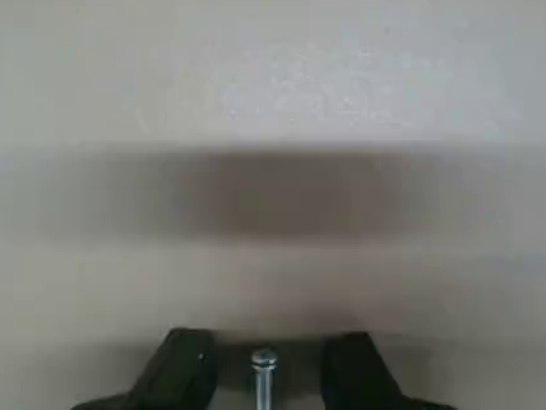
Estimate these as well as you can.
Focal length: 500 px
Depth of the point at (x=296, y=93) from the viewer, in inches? 6.0 in
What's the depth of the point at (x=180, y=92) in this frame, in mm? 155 mm
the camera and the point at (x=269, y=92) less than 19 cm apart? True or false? true
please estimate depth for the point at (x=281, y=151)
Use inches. 6.1 in
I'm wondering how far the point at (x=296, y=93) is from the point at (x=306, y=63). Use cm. 1.0 cm
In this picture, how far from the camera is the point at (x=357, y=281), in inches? 6.2 in
